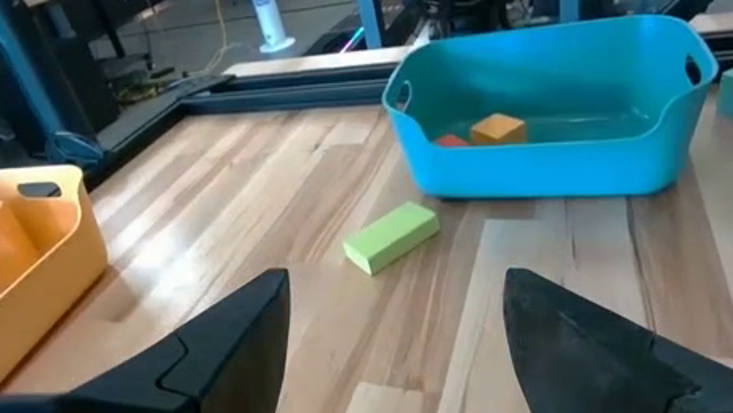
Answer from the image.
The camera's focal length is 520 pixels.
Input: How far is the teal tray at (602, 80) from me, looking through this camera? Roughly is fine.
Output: 42 cm
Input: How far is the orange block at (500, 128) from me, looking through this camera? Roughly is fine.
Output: 40 cm
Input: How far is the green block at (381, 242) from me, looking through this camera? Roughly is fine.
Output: 34 cm
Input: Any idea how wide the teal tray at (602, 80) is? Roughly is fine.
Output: 19 cm
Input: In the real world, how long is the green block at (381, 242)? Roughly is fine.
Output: 6 cm
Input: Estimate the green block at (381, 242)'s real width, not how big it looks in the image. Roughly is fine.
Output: 3 cm
